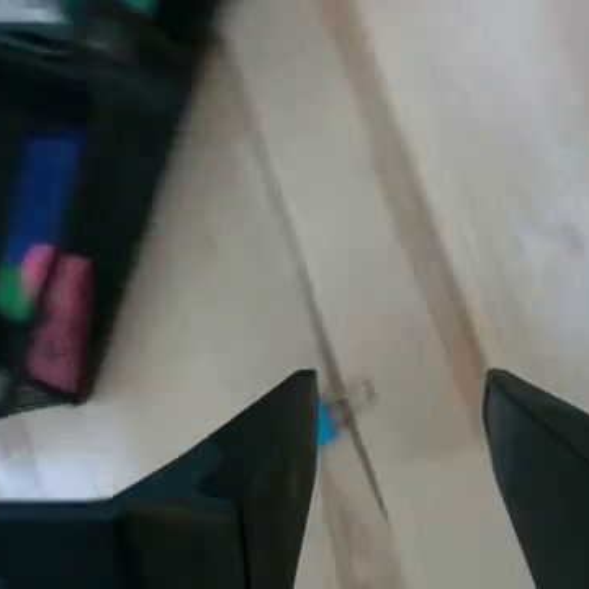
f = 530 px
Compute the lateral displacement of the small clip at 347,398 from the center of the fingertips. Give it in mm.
12 left

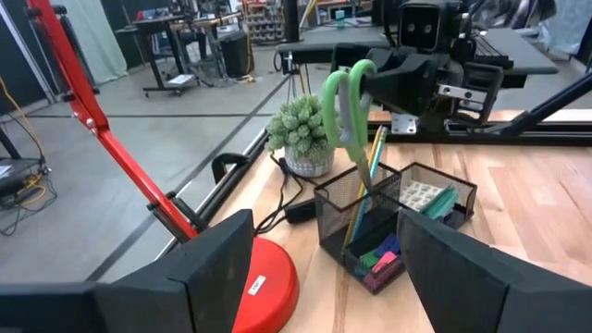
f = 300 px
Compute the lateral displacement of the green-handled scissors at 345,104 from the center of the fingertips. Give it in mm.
29 right

